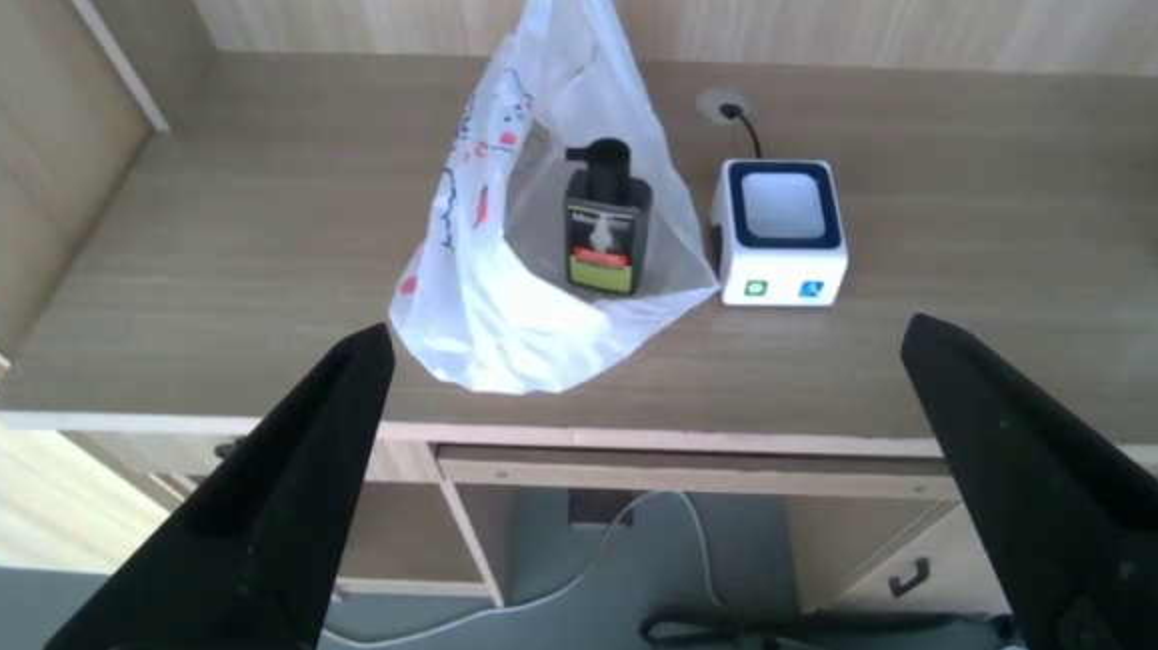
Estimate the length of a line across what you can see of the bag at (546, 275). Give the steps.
True size ≈ 23.6 cm
Endpoints: (474, 93), (588, 379)
Size in the image = sqrt((588 - 474)^2 + (379 - 93)^2) = 308 px
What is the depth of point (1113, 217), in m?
0.61
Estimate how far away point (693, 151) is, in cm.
66.1
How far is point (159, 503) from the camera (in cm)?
75.5
